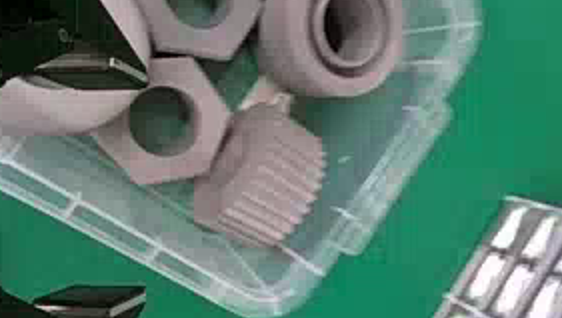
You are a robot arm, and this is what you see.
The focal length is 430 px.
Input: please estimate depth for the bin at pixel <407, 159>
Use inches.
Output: Roughly 12.2 in from the viewpoint.
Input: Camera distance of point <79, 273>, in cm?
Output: I'd estimate 36.8 cm.
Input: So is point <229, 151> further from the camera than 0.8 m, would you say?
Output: No
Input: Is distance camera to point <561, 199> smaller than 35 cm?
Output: No
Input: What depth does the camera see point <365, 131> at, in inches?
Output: Roughly 13.4 in from the viewpoint.
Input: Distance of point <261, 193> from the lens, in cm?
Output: 29.9 cm.
